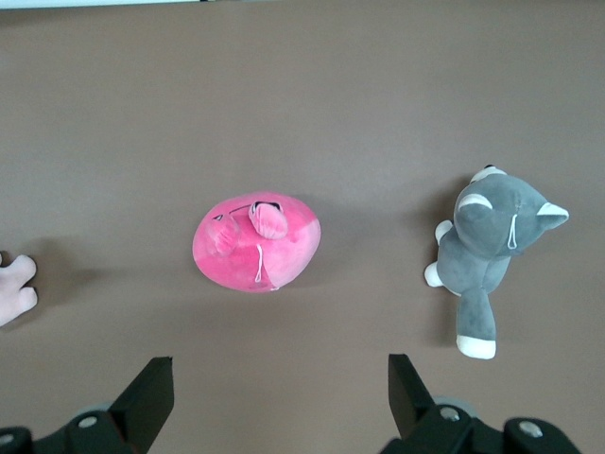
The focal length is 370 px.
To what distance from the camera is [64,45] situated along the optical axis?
61.2cm

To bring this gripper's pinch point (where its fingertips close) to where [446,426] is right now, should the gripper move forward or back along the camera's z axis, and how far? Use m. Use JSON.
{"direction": "back", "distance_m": 0.065}

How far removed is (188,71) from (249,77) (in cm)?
10.2

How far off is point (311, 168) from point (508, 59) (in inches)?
14.57

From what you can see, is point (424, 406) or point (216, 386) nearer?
point (424, 406)

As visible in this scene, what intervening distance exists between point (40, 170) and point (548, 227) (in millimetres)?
793

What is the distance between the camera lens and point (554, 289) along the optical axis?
614 millimetres

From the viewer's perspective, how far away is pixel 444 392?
2.058ft

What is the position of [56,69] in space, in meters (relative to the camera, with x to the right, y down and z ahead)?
(-0.422, -0.270, 0.614)

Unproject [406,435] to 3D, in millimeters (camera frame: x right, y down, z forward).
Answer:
(33, 68, 120)

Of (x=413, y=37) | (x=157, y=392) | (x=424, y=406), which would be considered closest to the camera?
(x=424, y=406)

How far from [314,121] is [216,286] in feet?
1.063

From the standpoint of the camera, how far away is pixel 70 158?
2.035ft

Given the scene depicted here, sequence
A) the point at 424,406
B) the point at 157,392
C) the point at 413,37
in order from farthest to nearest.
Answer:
1. the point at 413,37
2. the point at 157,392
3. the point at 424,406

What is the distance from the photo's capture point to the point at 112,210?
62.3 cm

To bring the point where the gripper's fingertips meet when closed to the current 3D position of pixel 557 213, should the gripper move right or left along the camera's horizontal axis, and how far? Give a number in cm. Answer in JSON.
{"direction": "right", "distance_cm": 32.7}

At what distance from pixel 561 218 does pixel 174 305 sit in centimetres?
59.3

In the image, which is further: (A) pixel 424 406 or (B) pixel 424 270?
(B) pixel 424 270

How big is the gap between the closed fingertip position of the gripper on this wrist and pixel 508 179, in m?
0.443

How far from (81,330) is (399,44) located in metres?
0.729

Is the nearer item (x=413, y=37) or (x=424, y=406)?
(x=424, y=406)

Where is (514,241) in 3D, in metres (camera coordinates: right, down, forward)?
(0.272, 0.017, 0.472)

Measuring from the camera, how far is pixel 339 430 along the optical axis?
2.083 feet

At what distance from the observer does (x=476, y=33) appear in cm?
59.6

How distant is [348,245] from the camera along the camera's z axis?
24.35 inches

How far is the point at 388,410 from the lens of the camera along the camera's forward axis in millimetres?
631

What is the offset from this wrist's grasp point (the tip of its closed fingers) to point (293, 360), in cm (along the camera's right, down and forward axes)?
(-0.9, 16.9, 46.7)
